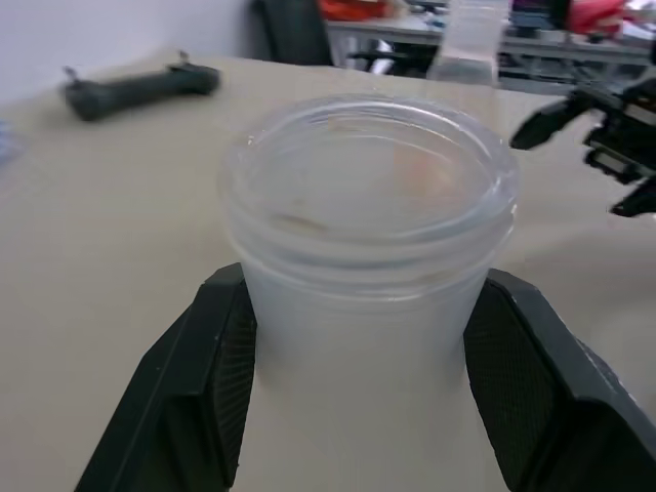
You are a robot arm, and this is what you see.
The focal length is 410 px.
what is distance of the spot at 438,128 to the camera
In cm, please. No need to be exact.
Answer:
Looks like 8 centimeters.
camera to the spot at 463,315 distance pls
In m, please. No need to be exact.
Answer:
I'd say 0.07 meters.
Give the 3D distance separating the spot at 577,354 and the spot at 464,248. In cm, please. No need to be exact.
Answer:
Roughly 2 centimeters in a straight line.
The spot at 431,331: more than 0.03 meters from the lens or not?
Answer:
Yes.
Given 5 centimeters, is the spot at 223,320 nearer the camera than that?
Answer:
No.
